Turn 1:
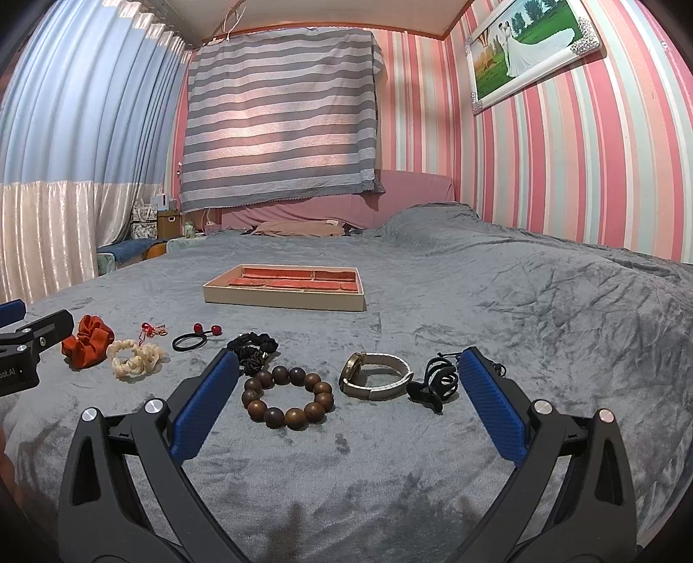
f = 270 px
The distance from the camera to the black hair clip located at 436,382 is 24 cm.
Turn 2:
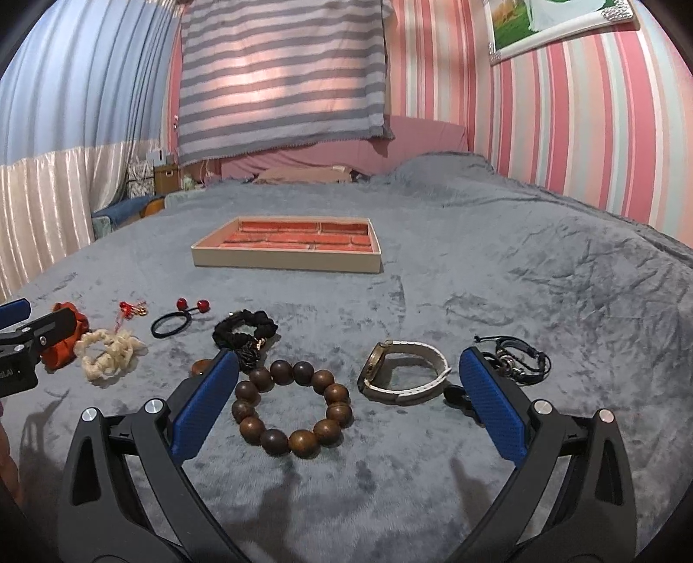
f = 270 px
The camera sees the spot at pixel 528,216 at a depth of 52 cm.
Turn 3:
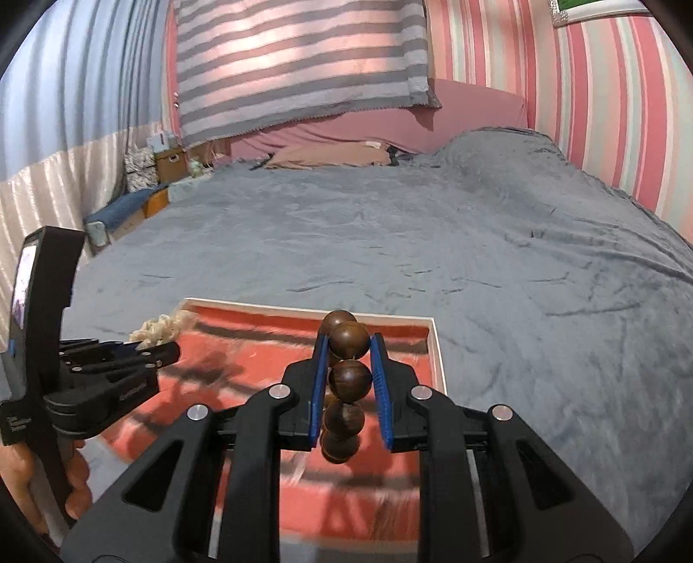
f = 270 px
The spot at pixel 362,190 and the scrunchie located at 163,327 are 77 cm apart.
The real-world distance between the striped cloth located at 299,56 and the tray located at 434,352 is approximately 173 cm.
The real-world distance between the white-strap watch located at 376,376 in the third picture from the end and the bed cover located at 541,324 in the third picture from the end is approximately 31 cm.
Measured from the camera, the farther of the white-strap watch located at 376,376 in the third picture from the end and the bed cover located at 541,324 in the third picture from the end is the bed cover.
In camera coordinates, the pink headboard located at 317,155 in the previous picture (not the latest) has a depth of 188 cm.
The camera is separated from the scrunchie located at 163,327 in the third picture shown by 20 cm.
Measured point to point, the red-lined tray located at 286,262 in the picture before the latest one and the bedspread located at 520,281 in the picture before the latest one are 39 cm apart.
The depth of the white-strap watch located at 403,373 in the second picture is 24 cm.
